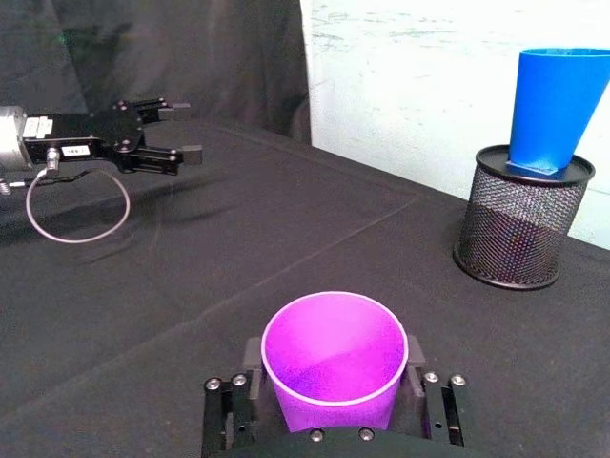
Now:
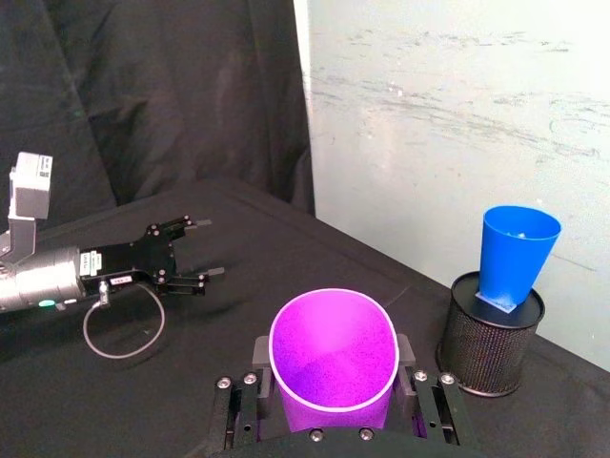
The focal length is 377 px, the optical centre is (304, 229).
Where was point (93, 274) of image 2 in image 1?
[40, 137]
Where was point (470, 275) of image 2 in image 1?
[498, 148]
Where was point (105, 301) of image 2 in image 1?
[53, 169]
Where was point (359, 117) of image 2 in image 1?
[362, 56]
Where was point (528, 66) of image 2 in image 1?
out of view
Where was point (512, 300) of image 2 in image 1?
[552, 163]
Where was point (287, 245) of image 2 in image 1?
[280, 166]
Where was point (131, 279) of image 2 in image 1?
[88, 151]
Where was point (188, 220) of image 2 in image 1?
[163, 102]
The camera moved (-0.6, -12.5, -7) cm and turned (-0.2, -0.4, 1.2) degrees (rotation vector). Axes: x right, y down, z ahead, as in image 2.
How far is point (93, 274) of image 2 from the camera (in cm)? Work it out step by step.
Same point in image 1: (40, 137)
Lens distortion: small
Corrected for the turn = (40, 137) rotated by (0.2, 0.4, -1.2) degrees = (42, 142)
Disparity in y = 142 − 274 = -132 px
Pixels from centre = 142 − 229 = -87 px
Depth = (focal length × move down − pixels from centre × move ahead) ÷ disparity = (377 × (-12.5) − (-87) × (-7)) ÷ (-132) = (-4712.5 − 609) ÷ (-132) = -5321.5 ÷ (-132) = 40.3 cm
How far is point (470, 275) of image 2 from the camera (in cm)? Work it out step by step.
Same point in image 1: (498, 148)
Lens distortion: small
Corrected for the turn = (498, 148) rotated by (0.2, 0.4, -1.2) degrees = (500, 142)
Disparity in y = 142 − 275 = -133 px
Pixels from centre = 142 − 229 = -87 px
Depth = (focal length × move down − pixels from centre × move ahead) ÷ disparity = (377 × (-12.5) − (-87) × (-7)) ÷ (-133) = (-4712.5 − 609) ÷ (-133) = -5321.5 ÷ (-133) = 40.0 cm
